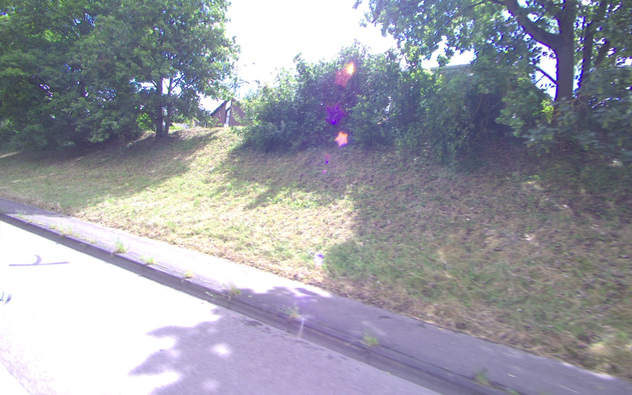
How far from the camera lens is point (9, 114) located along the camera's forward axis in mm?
21984

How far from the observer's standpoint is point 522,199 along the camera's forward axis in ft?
24.4

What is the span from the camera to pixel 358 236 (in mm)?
7005

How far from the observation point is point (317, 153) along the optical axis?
42.2 feet

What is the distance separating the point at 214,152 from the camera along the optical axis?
15.9 metres

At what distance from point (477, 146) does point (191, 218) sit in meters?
8.88

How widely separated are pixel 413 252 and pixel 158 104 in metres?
16.1

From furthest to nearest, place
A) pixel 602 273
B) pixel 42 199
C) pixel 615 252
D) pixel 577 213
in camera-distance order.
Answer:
1. pixel 42 199
2. pixel 577 213
3. pixel 615 252
4. pixel 602 273

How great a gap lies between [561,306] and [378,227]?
3.60m

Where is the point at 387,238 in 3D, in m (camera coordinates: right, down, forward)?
(1.47, 0.64, 6.81)

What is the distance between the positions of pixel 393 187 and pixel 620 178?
5.12 meters

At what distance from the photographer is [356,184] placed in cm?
986

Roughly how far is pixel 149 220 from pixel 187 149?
9.37 m

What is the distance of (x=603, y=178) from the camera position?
7553mm

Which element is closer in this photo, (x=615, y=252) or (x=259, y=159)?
(x=615, y=252)

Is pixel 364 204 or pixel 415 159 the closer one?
pixel 364 204

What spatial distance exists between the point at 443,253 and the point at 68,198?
42.1 feet

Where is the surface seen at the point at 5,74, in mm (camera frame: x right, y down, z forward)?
(-16647, -6764, 17324)

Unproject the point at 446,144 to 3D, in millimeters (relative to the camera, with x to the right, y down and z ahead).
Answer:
(3837, -1780, 9623)

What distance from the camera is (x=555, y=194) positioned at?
7.34 meters

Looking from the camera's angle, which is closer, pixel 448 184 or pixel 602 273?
pixel 602 273

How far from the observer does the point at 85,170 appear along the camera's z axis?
55.5ft

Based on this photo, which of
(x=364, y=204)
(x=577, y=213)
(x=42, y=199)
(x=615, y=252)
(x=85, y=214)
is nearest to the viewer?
(x=615, y=252)
